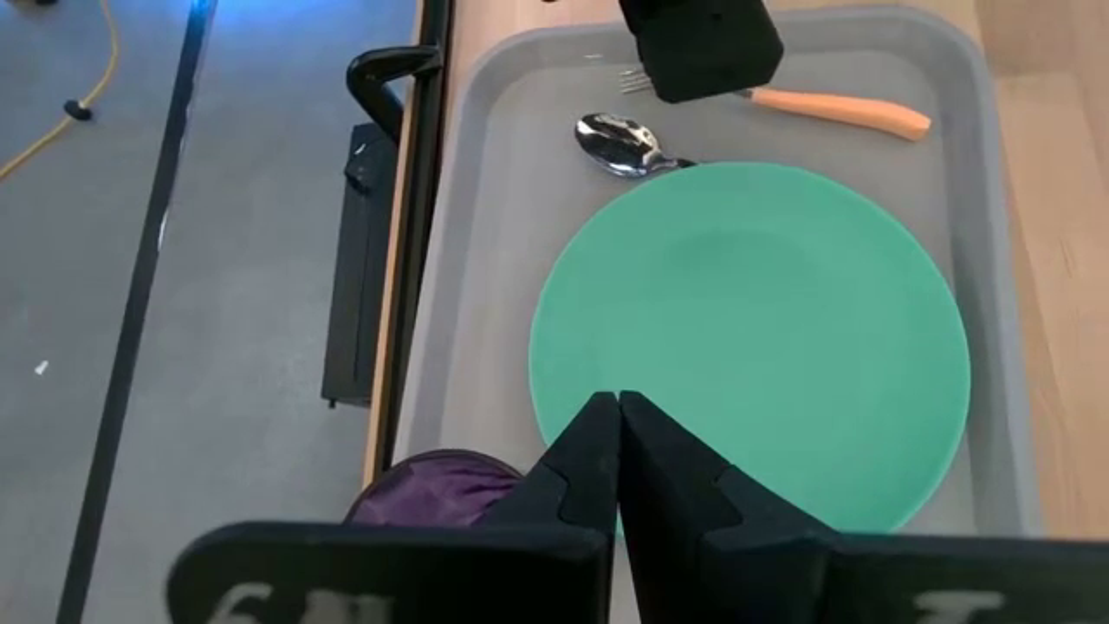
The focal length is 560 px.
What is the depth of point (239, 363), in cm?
145.1
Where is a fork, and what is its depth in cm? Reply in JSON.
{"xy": [884, 115], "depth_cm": 36.1}
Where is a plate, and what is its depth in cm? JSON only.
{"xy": [745, 300], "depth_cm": 35.4}
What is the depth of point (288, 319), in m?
1.46
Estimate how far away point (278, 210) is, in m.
1.56
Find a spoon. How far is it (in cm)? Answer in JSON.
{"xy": [617, 141], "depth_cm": 39.6}
